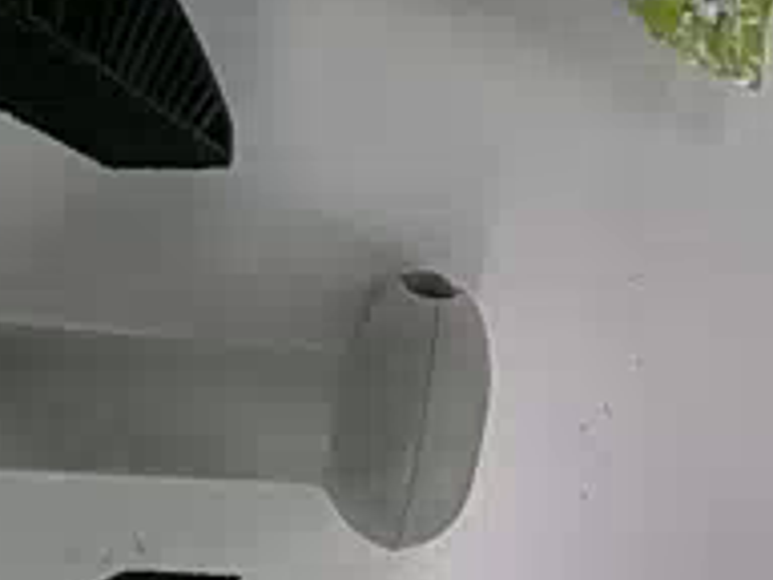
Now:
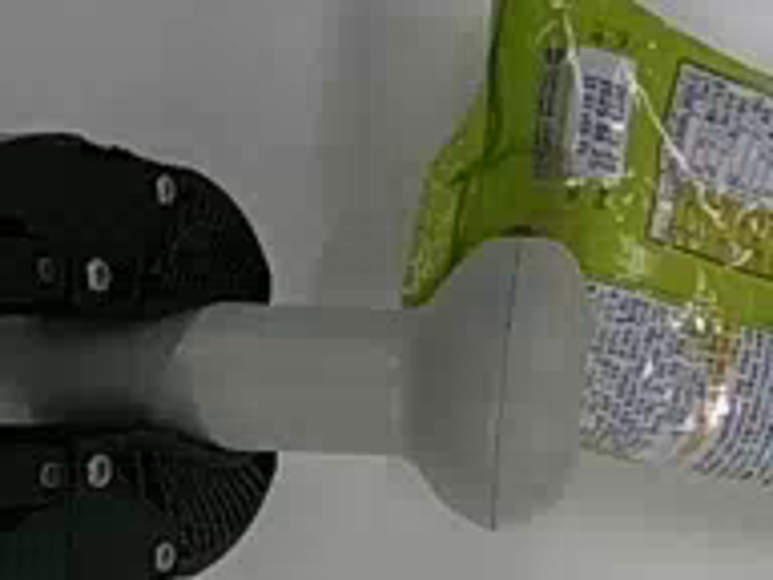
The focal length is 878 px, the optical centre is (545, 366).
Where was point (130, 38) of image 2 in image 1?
out of view
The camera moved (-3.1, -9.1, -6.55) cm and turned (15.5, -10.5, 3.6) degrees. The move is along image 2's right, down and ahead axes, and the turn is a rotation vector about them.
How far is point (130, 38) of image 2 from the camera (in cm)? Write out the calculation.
Same point in image 1: out of view, so can't triangulate
Estimated depth ≈ 25.4 cm
